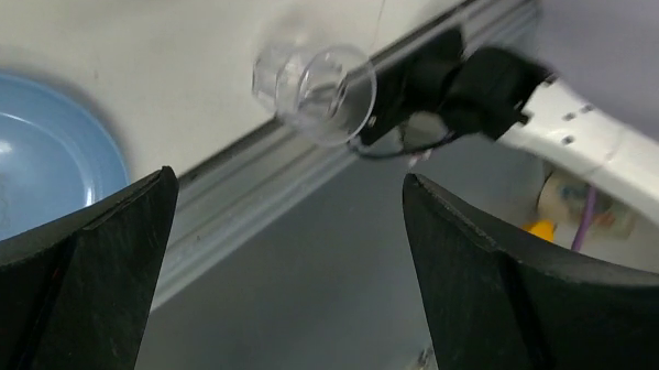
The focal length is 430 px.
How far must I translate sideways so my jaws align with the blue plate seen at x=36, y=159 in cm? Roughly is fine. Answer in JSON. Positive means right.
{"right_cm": -19}
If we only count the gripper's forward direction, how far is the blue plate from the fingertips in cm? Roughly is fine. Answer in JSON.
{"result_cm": 10}
